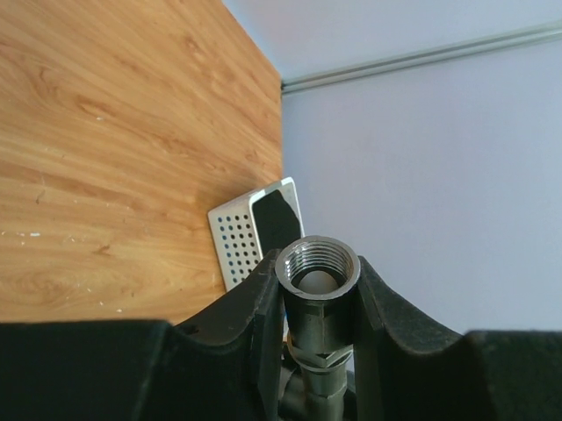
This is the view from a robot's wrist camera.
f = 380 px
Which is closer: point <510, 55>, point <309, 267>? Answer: point <309, 267>
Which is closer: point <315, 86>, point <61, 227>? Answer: point <61, 227>
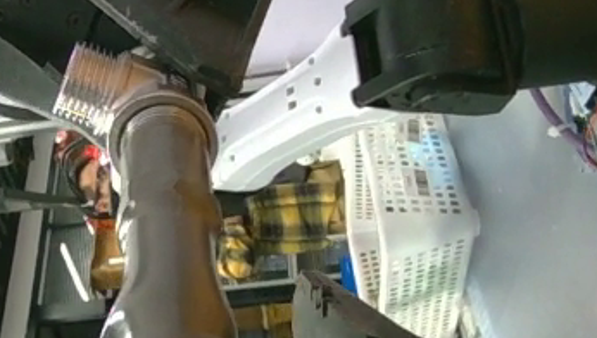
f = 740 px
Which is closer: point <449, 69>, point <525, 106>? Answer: point <449, 69>
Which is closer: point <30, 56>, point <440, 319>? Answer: point <30, 56>
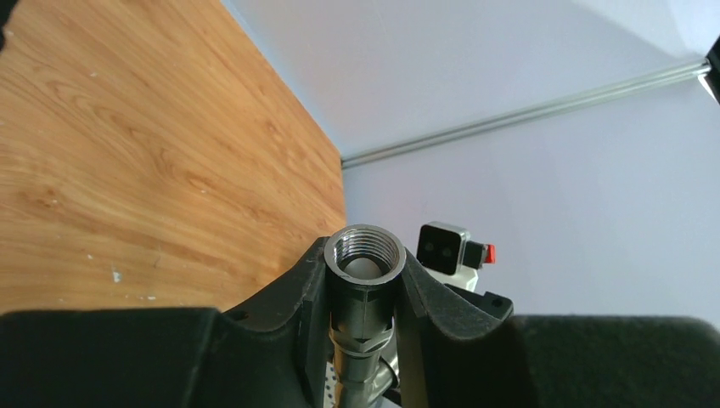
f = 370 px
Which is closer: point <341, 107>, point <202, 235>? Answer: point <202, 235>
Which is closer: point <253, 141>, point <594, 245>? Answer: point <253, 141>
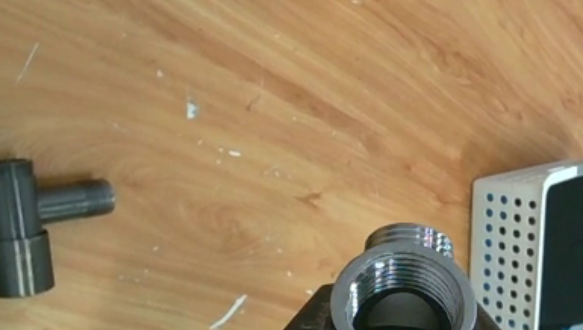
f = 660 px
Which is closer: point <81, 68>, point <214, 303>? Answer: point <81, 68>
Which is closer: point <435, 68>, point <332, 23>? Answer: point <332, 23>
